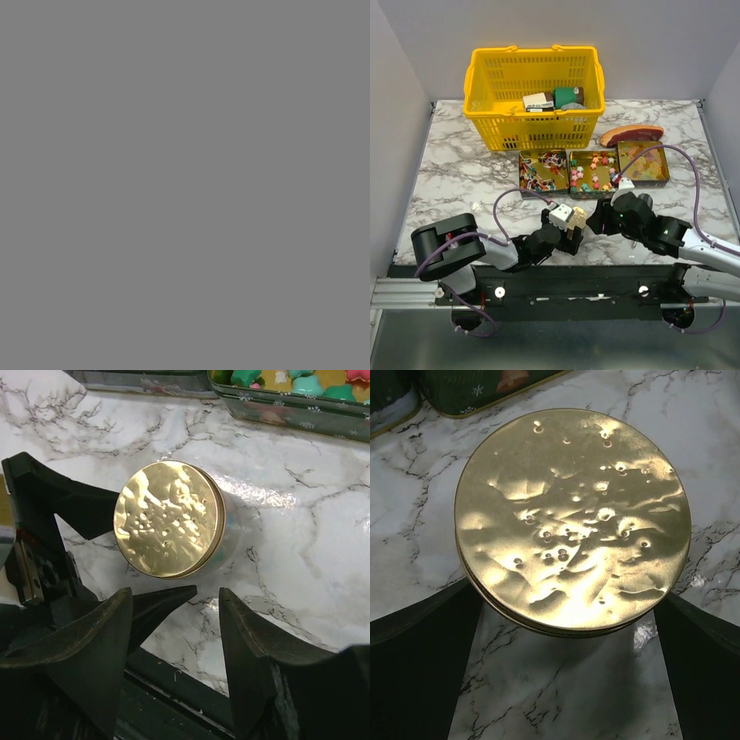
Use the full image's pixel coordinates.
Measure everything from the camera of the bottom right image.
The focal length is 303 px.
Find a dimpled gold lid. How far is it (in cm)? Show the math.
Location: (572, 520)
Endpoints: (455, 522), (690, 522)
Size in pixels = 690 − 455 = 235 px
Actual size ≈ 7.9 cm
Distance = focal length × actual size ÷ size in pixels = 303 × 7.9 ÷ 235 = 10.2 cm
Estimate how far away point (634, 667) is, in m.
0.159
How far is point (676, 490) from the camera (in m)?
0.110
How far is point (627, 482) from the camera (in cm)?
10.7
